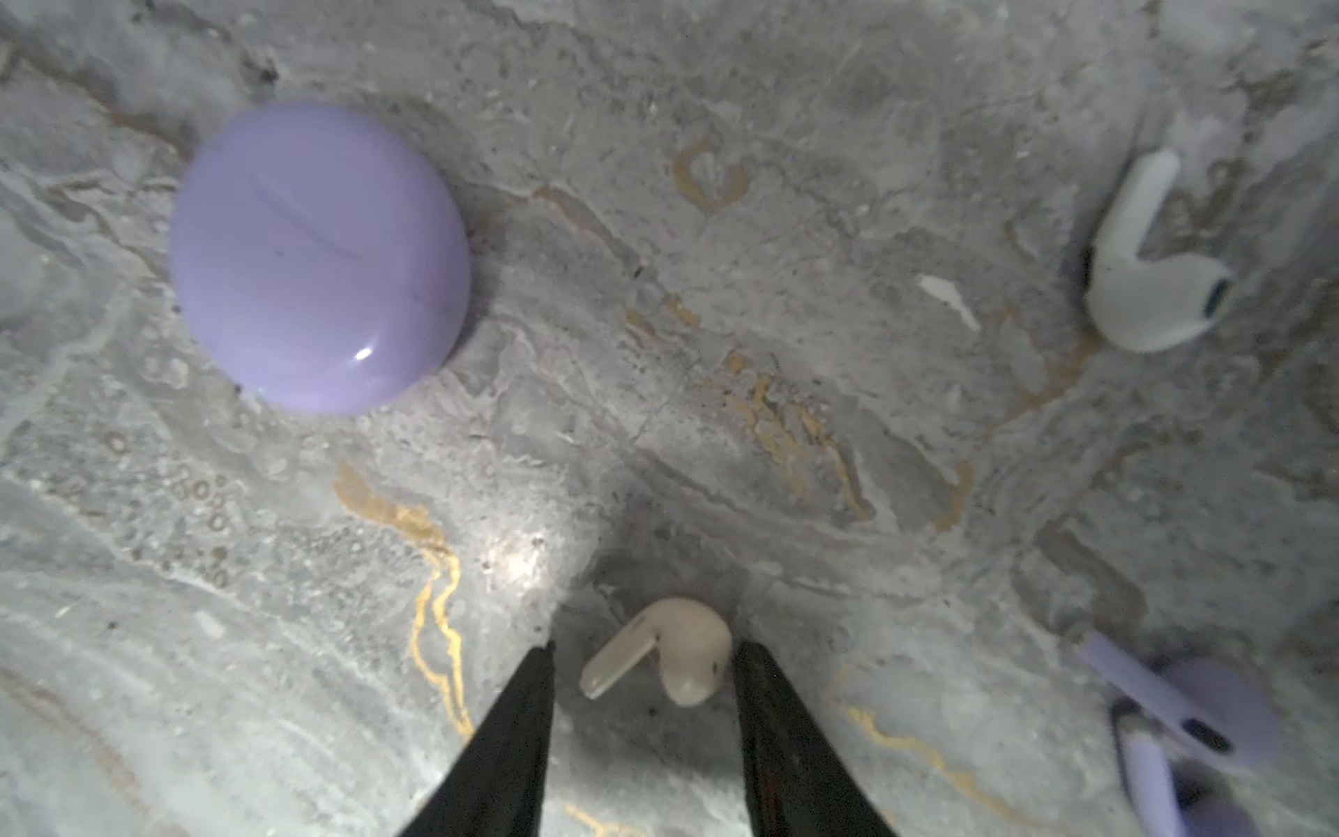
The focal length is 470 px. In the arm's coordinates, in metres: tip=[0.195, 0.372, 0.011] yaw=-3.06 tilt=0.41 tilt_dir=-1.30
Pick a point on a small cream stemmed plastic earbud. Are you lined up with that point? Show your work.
Small cream stemmed plastic earbud: at (670, 649)
Spot straight below the gripper: (640, 670)
Error right in the picture ≈ 0.006 m
Error up in the picture ≈ 0.005 m
Picture right, in the arm's axes = (cos(yaw), sin(yaw)) = (cos(-3.06), sin(-3.06)) = (-0.997, -0.082)
Picture up, in the arm's axes = (-sin(yaw), cos(yaw)) = (0.082, -0.997)
Move = error right · picture right + error up · picture up = 0.006 · (-0.997, -0.082) + 0.005 · (0.082, -0.997) = (-0.006, -0.005) m
New position = tip + move = (0.195, 0.372) + (-0.006, -0.005) = (0.189, 0.367) m
Length of the move = √((-0.006)² + (-0.005)²) = 0.008 m
Lined up (within 0.02 m)? 0.008 < 0.02, so yes
